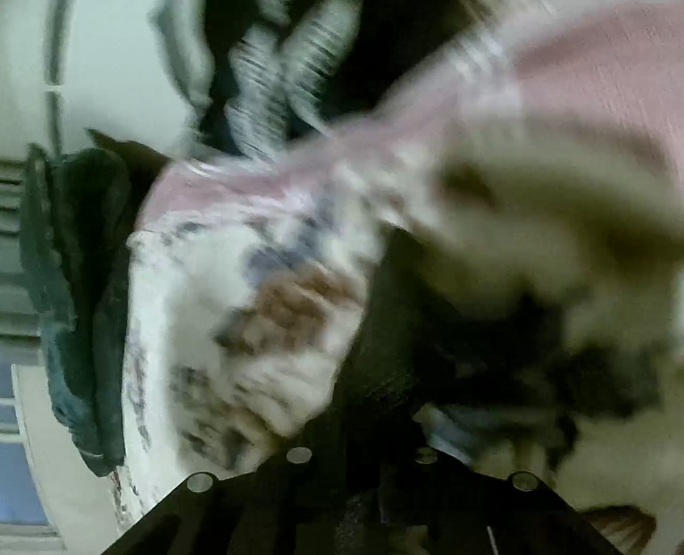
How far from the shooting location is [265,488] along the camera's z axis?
6.7 cm

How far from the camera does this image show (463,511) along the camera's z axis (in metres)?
0.055

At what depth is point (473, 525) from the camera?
0.049m

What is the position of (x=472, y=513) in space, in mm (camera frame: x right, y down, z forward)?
(29, 52, 53)

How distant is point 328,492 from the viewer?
0.228 feet

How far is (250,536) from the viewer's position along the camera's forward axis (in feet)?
0.162

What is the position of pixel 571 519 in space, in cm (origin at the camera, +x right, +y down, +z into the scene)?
(5.1, 5.3, 4.3)

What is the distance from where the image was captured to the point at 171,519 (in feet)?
0.170

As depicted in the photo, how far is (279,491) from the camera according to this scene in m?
0.066

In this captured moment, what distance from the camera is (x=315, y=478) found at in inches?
2.91

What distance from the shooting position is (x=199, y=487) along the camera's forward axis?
63mm

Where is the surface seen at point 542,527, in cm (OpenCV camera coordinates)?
(4.3, 5.4, 4.4)
